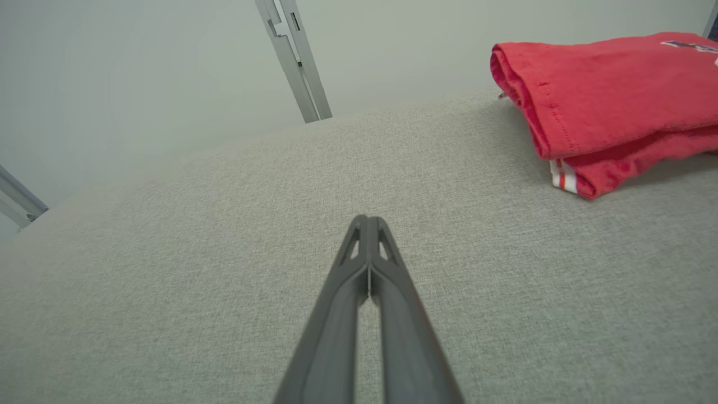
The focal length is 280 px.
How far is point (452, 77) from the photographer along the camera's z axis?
2.252 ft

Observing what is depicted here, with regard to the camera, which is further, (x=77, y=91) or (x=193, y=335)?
(x=77, y=91)

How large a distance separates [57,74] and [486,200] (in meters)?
1.015

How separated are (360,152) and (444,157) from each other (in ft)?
0.296

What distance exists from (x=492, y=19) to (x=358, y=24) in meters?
0.302

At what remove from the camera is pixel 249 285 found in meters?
0.206

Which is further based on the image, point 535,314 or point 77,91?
point 77,91

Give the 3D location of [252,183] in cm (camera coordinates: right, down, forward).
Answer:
(-12.1, -1.9, 31.2)

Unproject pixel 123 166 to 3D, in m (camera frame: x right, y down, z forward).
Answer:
(-0.716, -0.101, 0.816)

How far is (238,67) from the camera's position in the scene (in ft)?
2.174

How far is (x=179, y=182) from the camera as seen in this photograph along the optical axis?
378 mm

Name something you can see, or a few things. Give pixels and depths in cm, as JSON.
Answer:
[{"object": "folded red garment", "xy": [605, 107], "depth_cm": 18.5}]

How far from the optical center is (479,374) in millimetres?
136

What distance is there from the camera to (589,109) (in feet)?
0.618

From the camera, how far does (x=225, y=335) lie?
7.23 inches

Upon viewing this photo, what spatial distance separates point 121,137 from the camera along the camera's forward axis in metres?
0.760

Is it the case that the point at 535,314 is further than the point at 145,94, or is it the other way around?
the point at 145,94

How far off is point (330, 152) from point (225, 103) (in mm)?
541
